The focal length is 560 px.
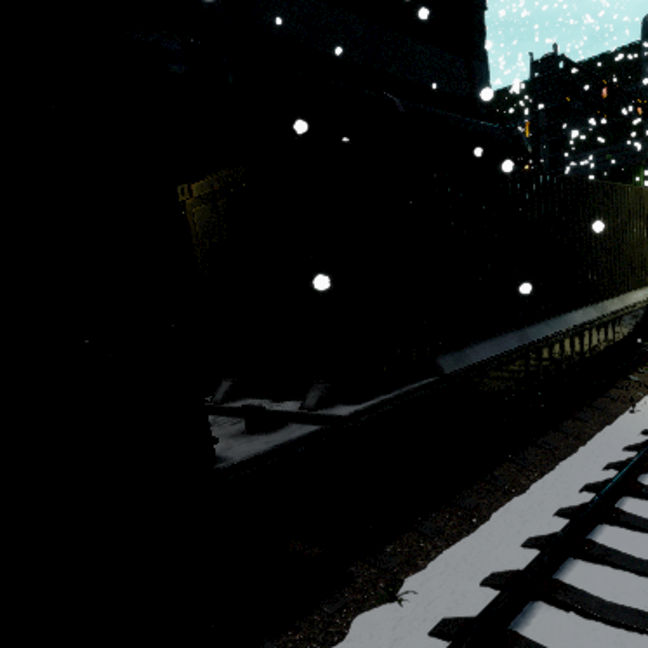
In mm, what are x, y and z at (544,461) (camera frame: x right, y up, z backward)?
(3157, -1967, -7390)

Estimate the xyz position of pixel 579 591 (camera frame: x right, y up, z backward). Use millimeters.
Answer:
(2043, -2144, -3981)

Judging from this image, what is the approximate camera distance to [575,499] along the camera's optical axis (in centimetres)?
583

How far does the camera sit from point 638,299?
12119 millimetres

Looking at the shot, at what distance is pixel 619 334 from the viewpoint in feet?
37.5

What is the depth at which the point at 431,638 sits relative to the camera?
3.90 m

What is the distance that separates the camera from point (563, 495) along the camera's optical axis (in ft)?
19.8

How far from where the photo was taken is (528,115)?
39.8 metres

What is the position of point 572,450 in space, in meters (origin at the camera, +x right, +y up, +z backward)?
(3.71, -1.90, -7.68)

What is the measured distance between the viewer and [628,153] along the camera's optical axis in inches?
1388

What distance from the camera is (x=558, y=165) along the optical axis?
1779 cm

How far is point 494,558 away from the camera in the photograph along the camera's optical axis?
4949 mm
